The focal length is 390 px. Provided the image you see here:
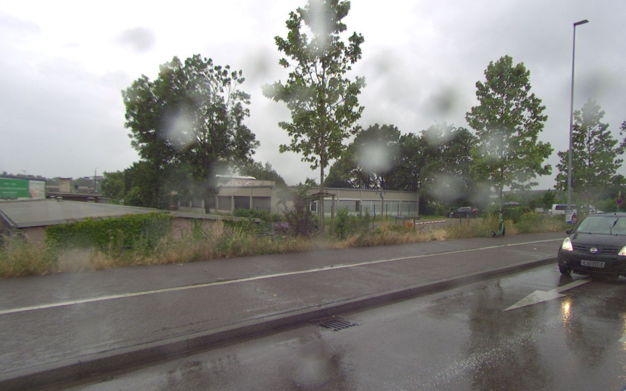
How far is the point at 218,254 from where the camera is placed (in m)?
9.00

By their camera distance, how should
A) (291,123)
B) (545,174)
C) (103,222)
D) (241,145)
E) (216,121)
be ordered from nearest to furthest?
(291,123), (103,222), (545,174), (241,145), (216,121)

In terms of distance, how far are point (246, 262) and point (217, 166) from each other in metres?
28.1

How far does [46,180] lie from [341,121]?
4828 cm

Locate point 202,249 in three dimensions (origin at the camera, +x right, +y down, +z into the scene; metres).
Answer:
(-2.50, 1.18, 8.78)

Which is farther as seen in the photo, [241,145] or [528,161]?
[241,145]

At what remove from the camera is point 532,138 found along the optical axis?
20.6 m

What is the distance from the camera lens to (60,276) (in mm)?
6439

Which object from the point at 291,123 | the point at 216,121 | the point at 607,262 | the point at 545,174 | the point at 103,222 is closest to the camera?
the point at 607,262

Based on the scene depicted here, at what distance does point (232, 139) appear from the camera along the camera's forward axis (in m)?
36.4

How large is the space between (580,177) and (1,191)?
5725 cm

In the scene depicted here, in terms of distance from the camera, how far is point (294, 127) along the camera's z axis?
43.0 ft

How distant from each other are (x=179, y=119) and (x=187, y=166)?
3653 millimetres

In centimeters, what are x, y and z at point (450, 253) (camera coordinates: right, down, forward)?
(389, 158, 1104)

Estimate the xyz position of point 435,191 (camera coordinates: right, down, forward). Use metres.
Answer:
(19.48, -0.63, 62.34)

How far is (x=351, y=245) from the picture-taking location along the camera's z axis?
11.7 metres

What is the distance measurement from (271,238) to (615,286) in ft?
24.5

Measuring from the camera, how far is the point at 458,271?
8.29 m

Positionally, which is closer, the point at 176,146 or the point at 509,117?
the point at 509,117

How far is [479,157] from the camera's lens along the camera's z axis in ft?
63.9

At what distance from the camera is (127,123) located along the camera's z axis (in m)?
32.8

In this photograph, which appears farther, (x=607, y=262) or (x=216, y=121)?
(x=216, y=121)

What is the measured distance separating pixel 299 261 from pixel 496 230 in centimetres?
1150
